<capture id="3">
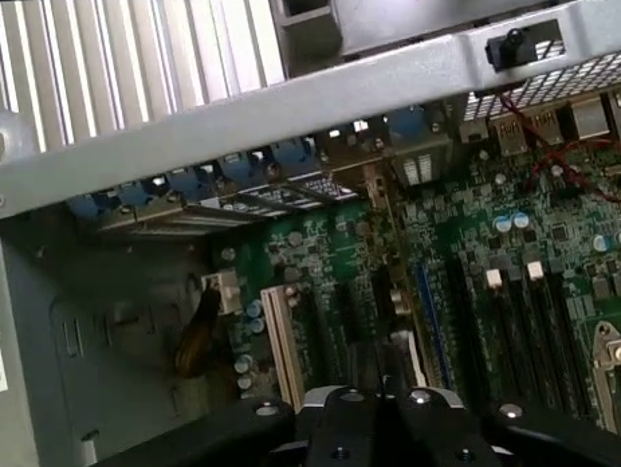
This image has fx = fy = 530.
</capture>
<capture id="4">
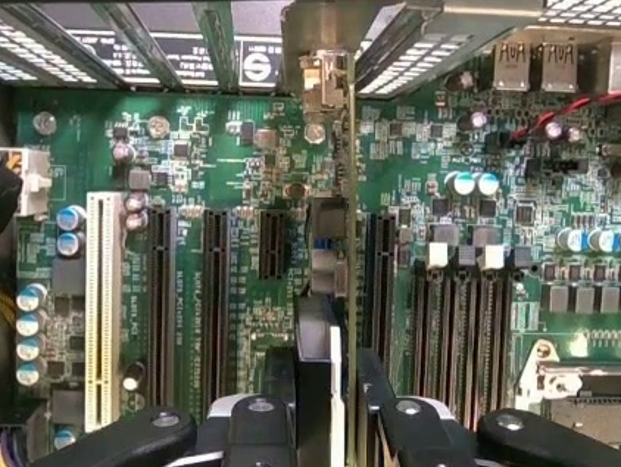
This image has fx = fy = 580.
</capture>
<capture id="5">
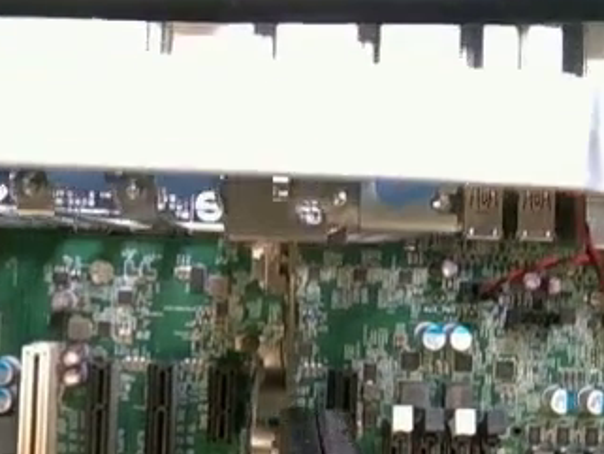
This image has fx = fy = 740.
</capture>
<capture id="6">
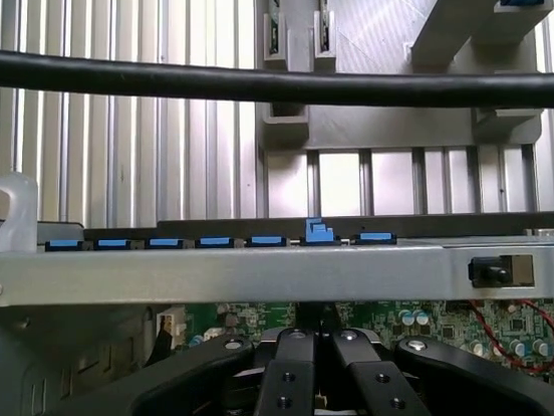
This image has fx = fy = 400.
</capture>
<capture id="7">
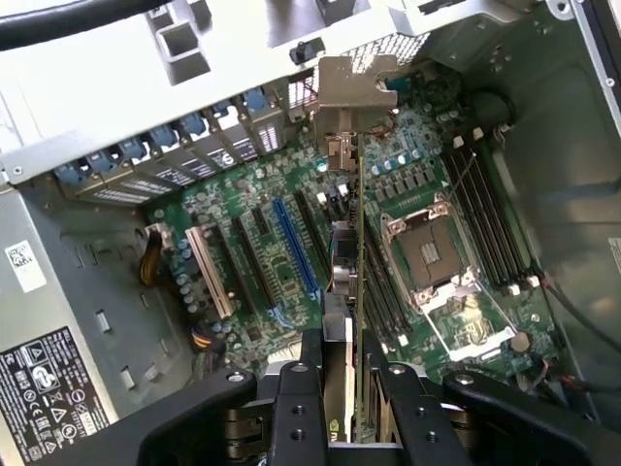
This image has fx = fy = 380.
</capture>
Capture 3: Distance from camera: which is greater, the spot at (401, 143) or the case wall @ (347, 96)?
The spot at (401, 143)

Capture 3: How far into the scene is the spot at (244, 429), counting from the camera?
0.101 meters

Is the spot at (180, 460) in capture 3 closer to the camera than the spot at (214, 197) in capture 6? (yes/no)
Yes

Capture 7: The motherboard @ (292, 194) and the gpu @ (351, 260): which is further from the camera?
The motherboard

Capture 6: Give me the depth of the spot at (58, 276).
0.132 meters

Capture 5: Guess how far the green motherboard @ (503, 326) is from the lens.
0.262 meters

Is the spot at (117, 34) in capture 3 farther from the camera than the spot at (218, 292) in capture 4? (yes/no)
Yes

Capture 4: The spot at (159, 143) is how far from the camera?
0.212 meters

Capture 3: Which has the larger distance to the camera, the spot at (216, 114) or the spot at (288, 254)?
The spot at (288, 254)

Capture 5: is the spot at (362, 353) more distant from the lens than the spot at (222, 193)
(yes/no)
Yes

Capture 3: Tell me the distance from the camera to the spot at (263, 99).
0.153 meters

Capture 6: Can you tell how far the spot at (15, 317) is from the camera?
0.149 meters

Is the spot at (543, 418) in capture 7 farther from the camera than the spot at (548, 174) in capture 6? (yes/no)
No

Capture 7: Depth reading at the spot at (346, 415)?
0.133 meters

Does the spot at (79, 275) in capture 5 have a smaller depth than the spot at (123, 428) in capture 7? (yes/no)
No

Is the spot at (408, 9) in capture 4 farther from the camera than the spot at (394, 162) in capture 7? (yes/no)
No

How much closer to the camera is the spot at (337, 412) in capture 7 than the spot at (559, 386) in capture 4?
0.100 meters

